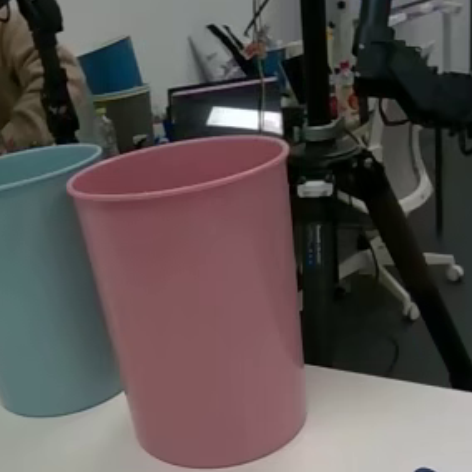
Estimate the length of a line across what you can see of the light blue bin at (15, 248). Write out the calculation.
True size ≈ 25.0 cm
Edge pixels: (8, 156), (64, 413)
Size in pixels = sqrt((64 - 8)^2 + (413 - 156)^2) = 263 px
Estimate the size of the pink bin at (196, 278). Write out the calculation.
True size ≈ 26.0 cm
Edge pixels: (176, 145), (200, 465)
Size in pixels = sqrt((200 - 176)^2 + (465 - 145)^2) = 321 px
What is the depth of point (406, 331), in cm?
214.3
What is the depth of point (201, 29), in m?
2.630
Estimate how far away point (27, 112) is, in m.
1.291
